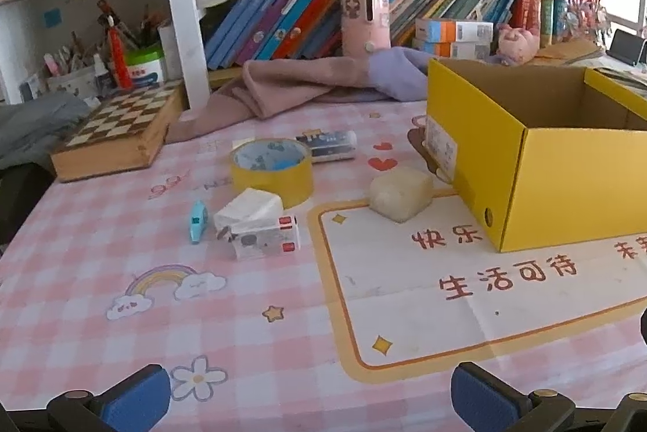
Q1. The small dark pack @ (333, 145) and the light blue clip: which is further from the camera?
A1. small dark pack

Q2. Which is farther out, the chessboard box @ (119, 134) or the small white box @ (266, 238)?
A2. chessboard box

Q3. Which would the camera see as farther away: the white tissue pack @ (248, 210) or the open yellow cardboard box @ (572, 174)?
A3. white tissue pack

Q4. will need to grip the pale soap-like block, how wide is it
(Unit: cm) Roughly is fine.
A4. 6

